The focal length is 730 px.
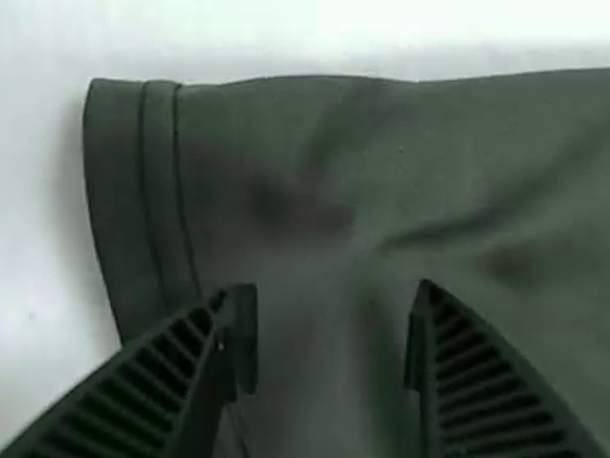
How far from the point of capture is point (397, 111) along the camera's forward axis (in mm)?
147

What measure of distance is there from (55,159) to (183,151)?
0.029m

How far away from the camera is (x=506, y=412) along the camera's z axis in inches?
3.82

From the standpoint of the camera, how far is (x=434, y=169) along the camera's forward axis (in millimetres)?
151

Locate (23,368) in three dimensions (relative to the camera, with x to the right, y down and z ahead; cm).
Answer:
(-6.3, 3.1, 16.3)

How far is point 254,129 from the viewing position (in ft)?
0.458

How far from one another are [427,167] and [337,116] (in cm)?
2.3

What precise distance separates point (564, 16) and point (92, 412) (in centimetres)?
11.3

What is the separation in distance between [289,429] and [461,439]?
76 millimetres

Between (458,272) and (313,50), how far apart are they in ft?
0.186

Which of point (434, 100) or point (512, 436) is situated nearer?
point (512, 436)

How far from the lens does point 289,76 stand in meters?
0.144

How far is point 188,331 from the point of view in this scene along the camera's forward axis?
116 mm

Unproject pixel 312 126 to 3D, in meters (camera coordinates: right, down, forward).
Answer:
(0.001, -0.020, 0.141)

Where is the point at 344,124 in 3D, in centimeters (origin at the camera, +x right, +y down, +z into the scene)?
(0.8, -2.1, 14.3)

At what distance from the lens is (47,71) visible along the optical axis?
14.1cm

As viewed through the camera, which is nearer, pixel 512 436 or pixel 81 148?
pixel 512 436

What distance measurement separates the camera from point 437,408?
0.321 feet

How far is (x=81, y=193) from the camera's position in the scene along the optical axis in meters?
0.151

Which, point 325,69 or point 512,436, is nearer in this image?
point 512,436

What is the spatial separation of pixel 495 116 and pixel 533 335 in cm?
5.0
